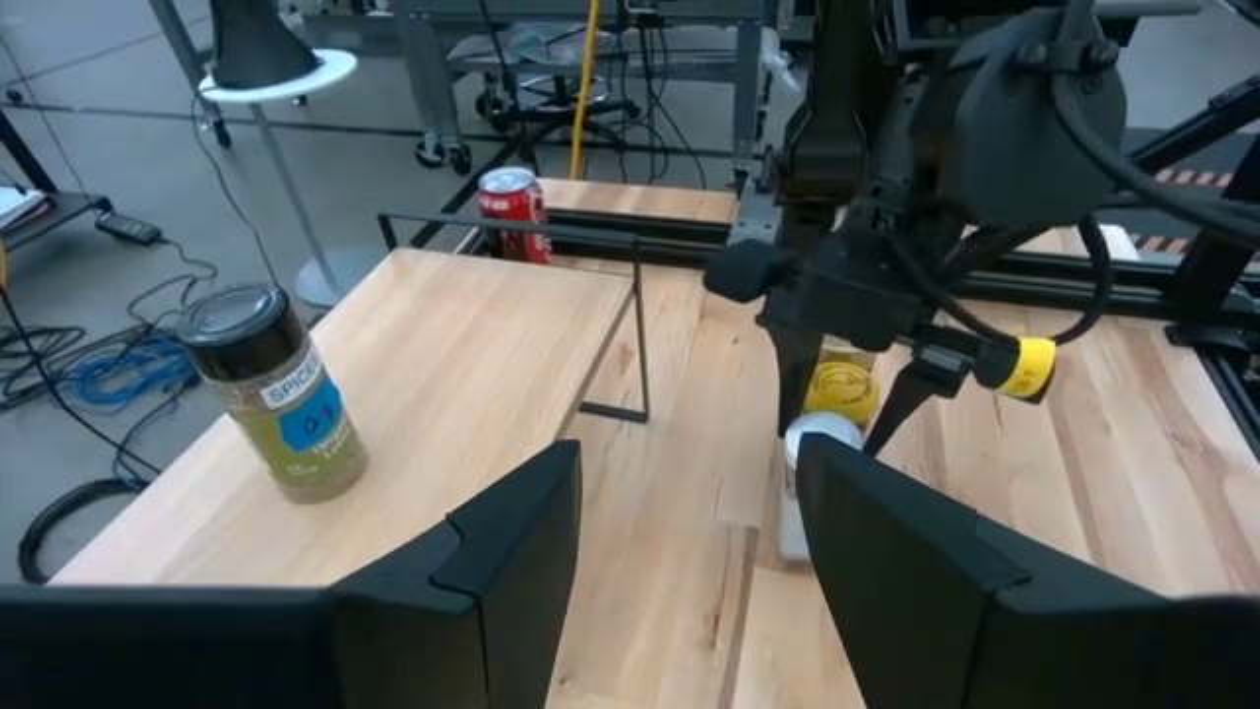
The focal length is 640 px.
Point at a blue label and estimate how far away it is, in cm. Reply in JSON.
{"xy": [308, 422], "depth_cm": 29.2}
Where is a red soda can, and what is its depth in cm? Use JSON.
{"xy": [508, 190], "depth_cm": 61.9}
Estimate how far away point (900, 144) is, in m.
0.31
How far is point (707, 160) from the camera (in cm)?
257.9
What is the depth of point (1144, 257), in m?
0.67
